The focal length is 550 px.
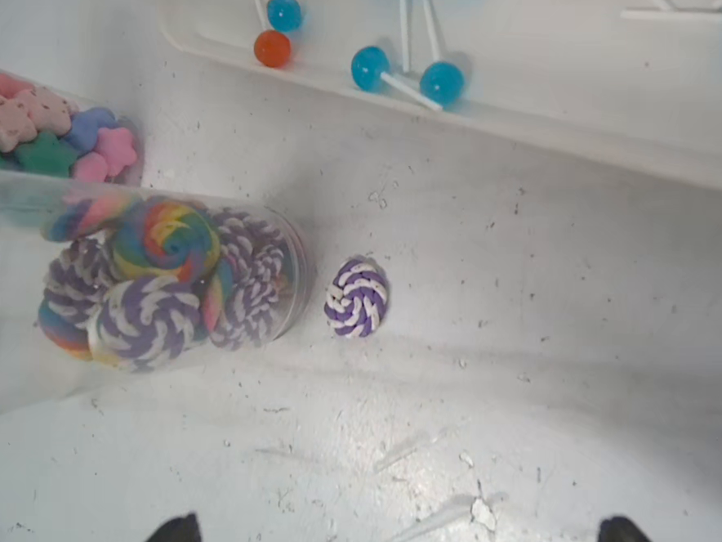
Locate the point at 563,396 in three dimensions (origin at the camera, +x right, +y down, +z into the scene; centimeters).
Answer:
(6.0, 3.4, 16.1)

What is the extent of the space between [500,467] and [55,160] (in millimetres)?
228

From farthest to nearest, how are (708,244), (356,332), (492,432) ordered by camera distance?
1. (356,332)
2. (492,432)
3. (708,244)

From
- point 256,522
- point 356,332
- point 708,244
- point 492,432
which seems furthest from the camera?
point 256,522

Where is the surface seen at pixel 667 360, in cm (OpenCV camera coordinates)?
(8.4, 2.2, 14.5)

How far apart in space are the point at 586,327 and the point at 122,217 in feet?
0.441

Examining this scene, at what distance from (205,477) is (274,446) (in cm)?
4.2

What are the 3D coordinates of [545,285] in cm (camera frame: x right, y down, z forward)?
(5.7, 0.4, 16.6)

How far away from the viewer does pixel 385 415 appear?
19.6 cm

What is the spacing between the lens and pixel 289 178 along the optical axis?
0.231m

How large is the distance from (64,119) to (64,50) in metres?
0.119

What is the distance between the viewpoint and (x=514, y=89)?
173mm

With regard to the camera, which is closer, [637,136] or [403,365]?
[637,136]

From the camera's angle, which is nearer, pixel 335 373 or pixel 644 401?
pixel 644 401

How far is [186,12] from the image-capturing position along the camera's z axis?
0.275 m

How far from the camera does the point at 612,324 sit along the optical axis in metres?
0.154

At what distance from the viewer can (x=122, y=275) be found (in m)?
0.149

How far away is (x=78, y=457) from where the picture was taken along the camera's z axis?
0.302 meters

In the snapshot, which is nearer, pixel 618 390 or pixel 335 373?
pixel 618 390

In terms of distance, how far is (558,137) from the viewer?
0.163m

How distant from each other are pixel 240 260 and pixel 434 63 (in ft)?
0.302

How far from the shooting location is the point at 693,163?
141 mm

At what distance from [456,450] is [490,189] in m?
0.080
